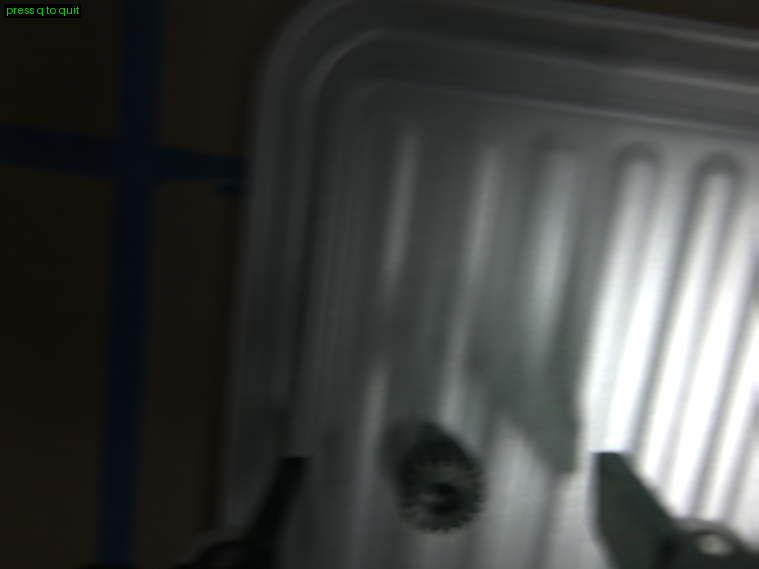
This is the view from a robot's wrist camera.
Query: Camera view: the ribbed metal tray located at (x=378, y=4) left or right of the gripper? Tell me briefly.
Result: Looks like left.
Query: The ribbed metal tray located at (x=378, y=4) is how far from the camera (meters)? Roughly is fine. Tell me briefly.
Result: About 0.13 m.
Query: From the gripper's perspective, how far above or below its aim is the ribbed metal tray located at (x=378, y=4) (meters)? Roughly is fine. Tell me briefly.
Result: Should be 0.12 m up.
